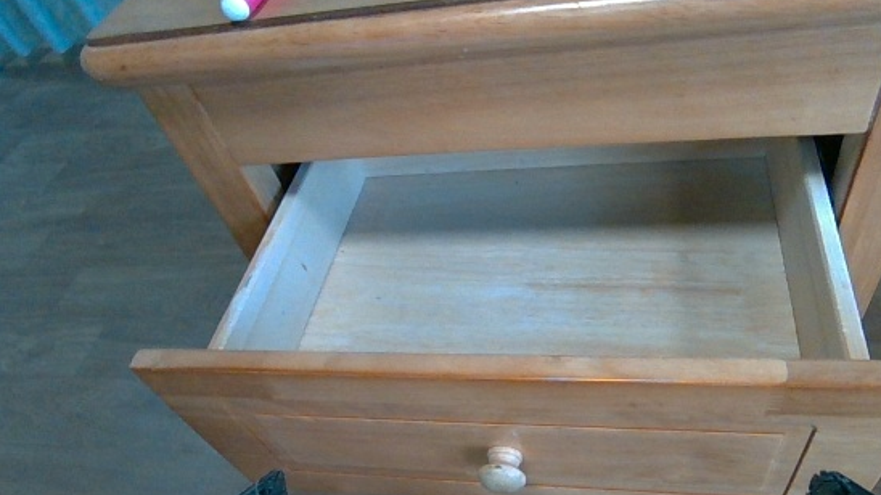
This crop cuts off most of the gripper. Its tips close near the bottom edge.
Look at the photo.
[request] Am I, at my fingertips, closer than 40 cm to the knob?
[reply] yes
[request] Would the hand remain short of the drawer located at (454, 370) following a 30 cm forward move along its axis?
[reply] no
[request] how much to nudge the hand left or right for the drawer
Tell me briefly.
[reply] Just about 2.3 cm to the left.
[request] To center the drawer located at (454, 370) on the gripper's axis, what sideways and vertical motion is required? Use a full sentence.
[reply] Move the gripper 2.3 cm to the left and 8.1 cm down.
